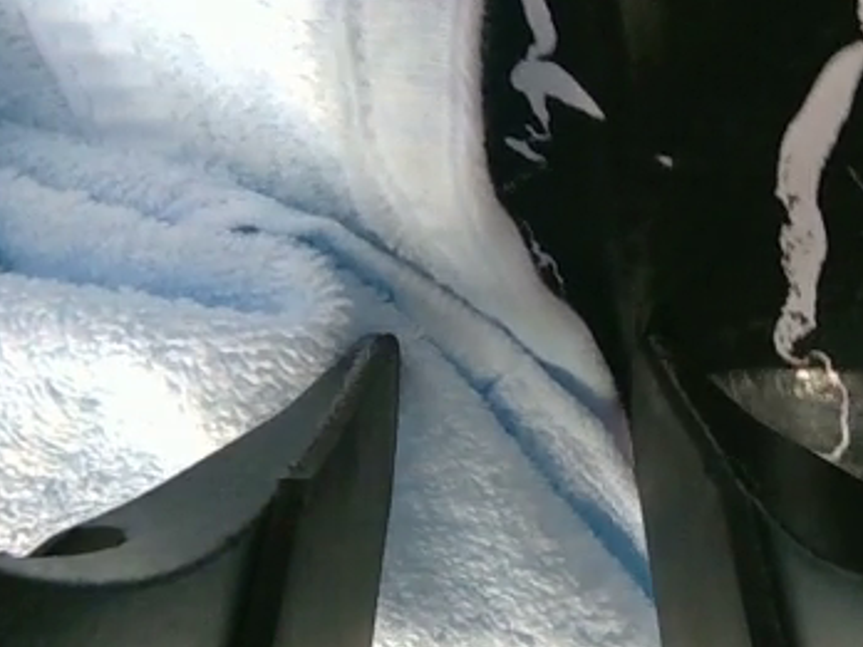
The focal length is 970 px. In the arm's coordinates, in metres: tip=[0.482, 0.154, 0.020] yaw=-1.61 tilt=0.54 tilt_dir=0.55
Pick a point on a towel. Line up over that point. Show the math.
Towel: at (102, 120)
Spot straight below the gripper: (511, 357)
Offset right in the picture ~ -0.065 m
Offset up in the picture ~ 0.033 m
Picture right, in the arm's axes = (cos(yaw), sin(yaw)) = (cos(-1.61), sin(-1.61)) = (-0.039, -0.999)
Picture up, in the arm's axes = (-sin(yaw), cos(yaw)) = (0.999, -0.039)
Move = offset right * picture right + offset up * picture up = -0.065 * (-0.039, -0.999) + 0.033 * (0.999, -0.039) = (0.036, 0.064) m
Goal = tip + move = (0.482, 0.154) + (0.036, 0.064) = (0.518, 0.218) m
Length of the move = sqrt(0.036**2 + 0.064**2) = 0.073 m
Lined up before the move (within 0.02 m)? 0.073 >= 0.02, so no
